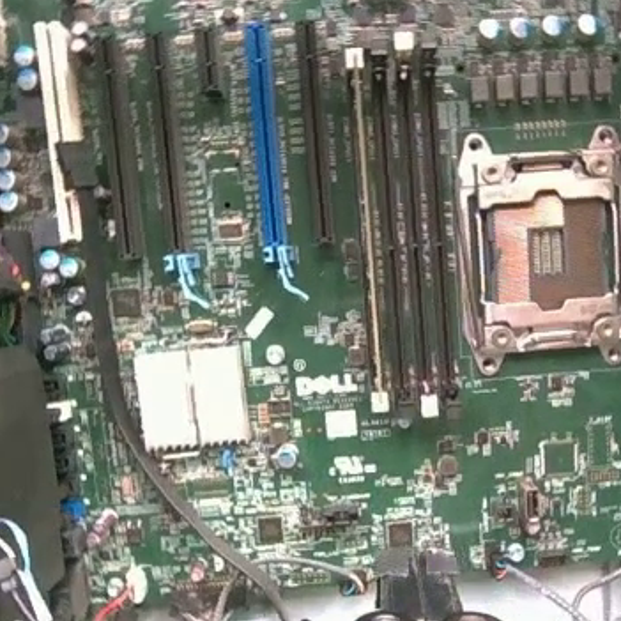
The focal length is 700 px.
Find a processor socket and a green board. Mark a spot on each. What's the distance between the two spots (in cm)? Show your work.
Processor socket: pixel (545, 225), depth ≈ 29.9 cm
Green board: pixel (565, 423), depth ≈ 31.3 cm
Gap in the image plane ≈ 8.7 cm
Depth gap = 31.3 - 29.9 = 1.4 cm
Total distance = √(gap in the image plane² + depth gap²) = √(8.7² + 1.4²) = 8.8 cm
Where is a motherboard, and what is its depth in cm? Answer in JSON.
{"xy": [423, 163], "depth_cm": 29.6}
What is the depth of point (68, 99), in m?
0.277
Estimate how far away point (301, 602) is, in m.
0.334
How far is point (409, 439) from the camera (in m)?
0.311
